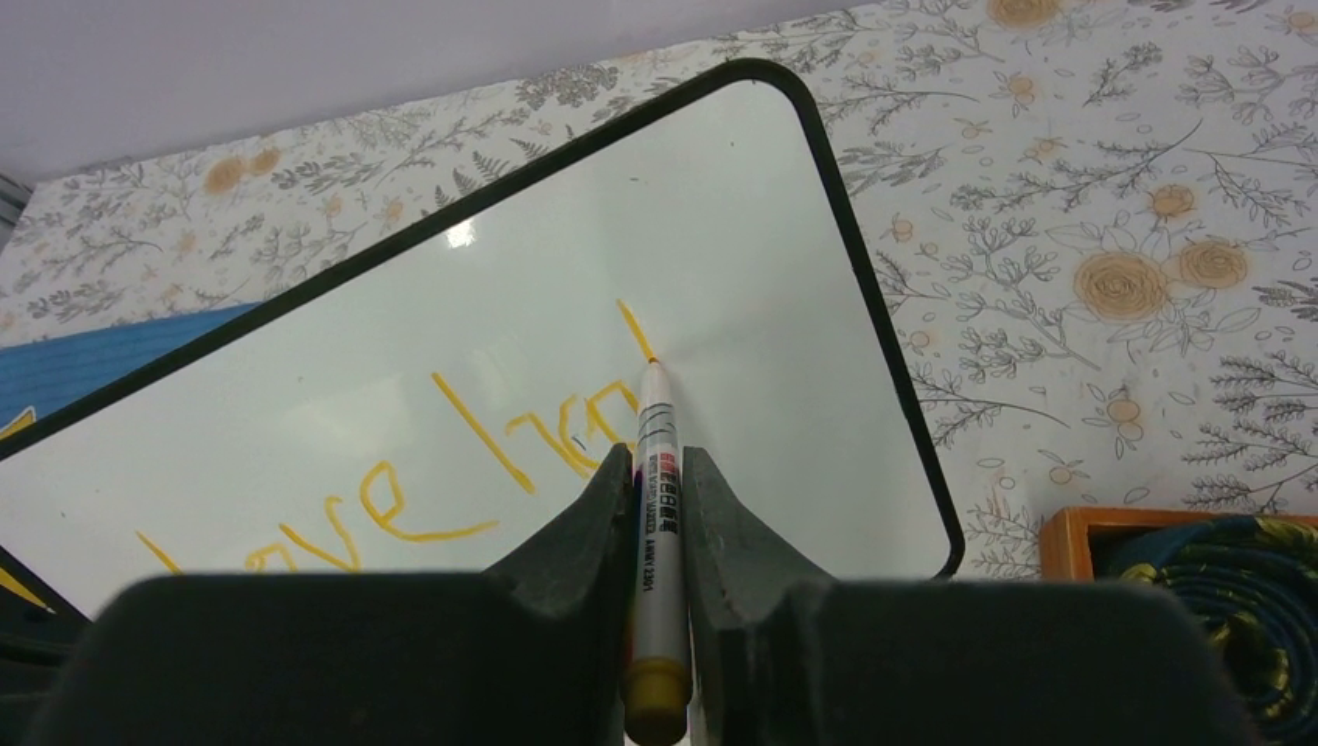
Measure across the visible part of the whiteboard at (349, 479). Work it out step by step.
True size ≈ 29.3 cm
Edge pixels: (42, 581), (880, 304)
Size in the image = √((880 - 42)² + (581 - 304)²) = 883 px
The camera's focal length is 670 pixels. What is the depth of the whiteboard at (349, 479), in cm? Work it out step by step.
Distance = focal length · true size / size in the image = 670 · 29.3 / 883 = 22.2 cm
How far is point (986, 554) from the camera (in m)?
0.293
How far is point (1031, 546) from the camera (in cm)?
28.9
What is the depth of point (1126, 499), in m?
0.286
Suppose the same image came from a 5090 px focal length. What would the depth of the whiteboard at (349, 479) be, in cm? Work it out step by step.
Distance = focal length · true size / size in the image = 5090 · 29.3 / 883 = 168.9 cm
